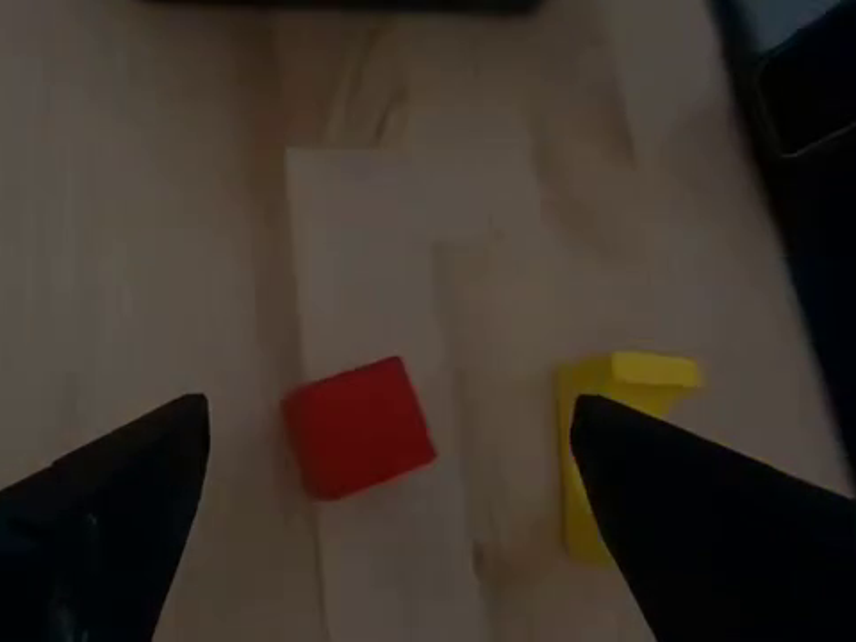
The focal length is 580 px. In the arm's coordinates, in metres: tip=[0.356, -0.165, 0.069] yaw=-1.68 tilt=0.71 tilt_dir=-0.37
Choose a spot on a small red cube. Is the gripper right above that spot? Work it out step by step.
Small red cube: pixel (359, 425)
Where the gripper would land: (351, 452)
Error right in the image ≈ 0.002 m
Error up in the image ≈ 0.007 m
Image right, in the arm's axes = (cos(yaw), sin(yaw)) = (cos(-1.68), sin(-1.68)) = (-0.109, -0.994)
Image up, in the arm's axes = (-sin(yaw), cos(yaw)) = (0.994, -0.109)
Move = error right × image right + error up × image up = 0.002 × (-0.109, -0.994) + 0.007 × (0.994, -0.109) = (0.007, -0.003) m
New position = tip + move = (0.356, -0.165) + (0.007, -0.003) = (0.363, -0.168) m
Distance to move = √(0.007² + (-0.003)²) = 0.008 m
Lined up (within 0.02 m)? 0.008 < 0.02, so yes
